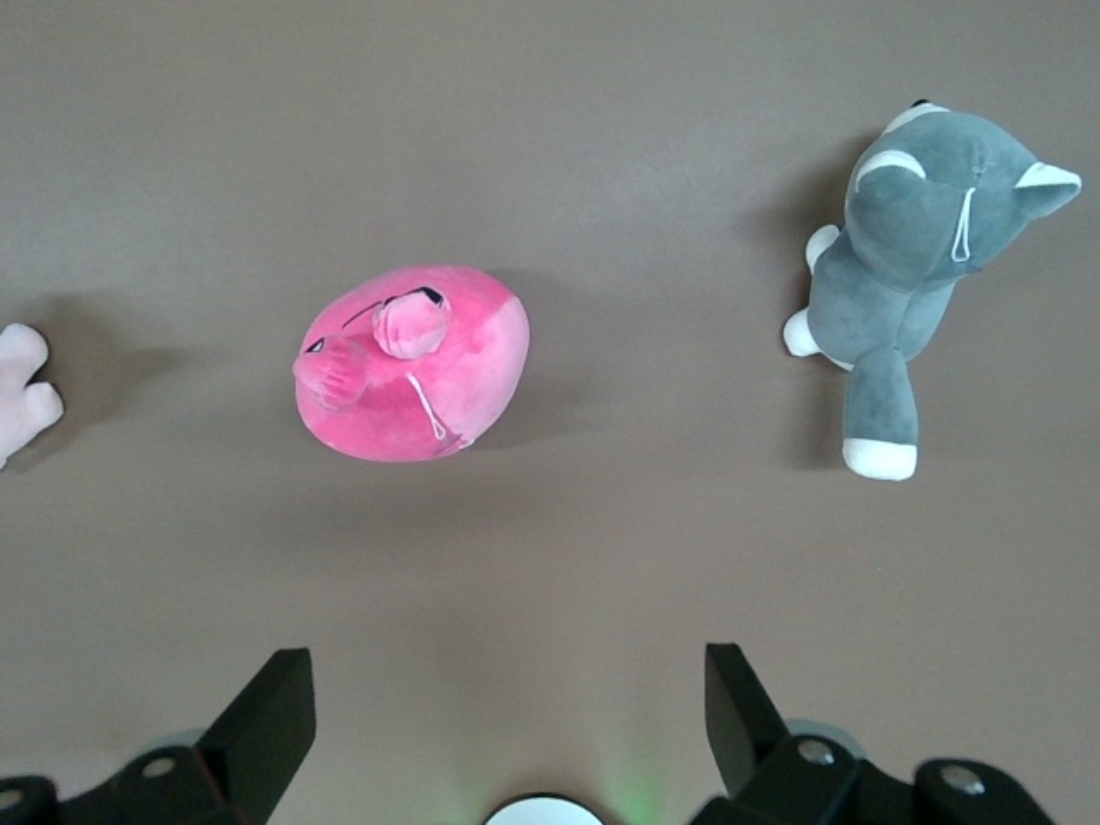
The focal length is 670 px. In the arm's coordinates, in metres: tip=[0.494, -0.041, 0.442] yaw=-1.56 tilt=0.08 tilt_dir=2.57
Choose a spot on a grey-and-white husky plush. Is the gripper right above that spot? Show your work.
Grey-and-white husky plush: pixel (911, 260)
Where the gripper would land: (559, 389)
Offset right in the image ~ 0.244 m
Offset up in the image ~ 0.105 m
Image right, in the arm's axes = (cos(yaw), sin(yaw)) = (cos(-1.56), sin(-1.56)) = (0.011, -1.000)
Image up, in the arm's axes = (-sin(yaw), cos(yaw)) = (1.000, 0.011)
Move = offset right * image right + offset up * image up = 0.244 * (0.011, -1.000) + 0.105 * (1.000, 0.011) = (0.108, -0.243) m
Goal = tip + move = (0.494, -0.041) + (0.108, -0.243) = (0.602, -0.284) m
Length of the move = sqrt(0.108**2 + (-0.243)**2) = 0.266 m
Lined up (within 0.02 m)? 0.266 >= 0.02, so no
